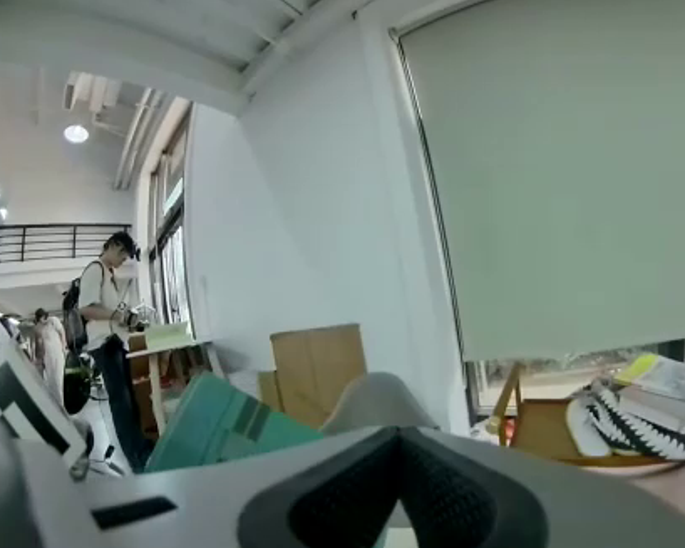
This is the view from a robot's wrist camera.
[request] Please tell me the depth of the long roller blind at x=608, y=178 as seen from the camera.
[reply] 24.0 inches
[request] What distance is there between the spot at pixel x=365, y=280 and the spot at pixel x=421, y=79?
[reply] 42.4 inches
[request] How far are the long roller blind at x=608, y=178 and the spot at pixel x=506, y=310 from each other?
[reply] 26.6 inches
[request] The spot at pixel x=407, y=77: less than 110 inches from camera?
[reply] yes
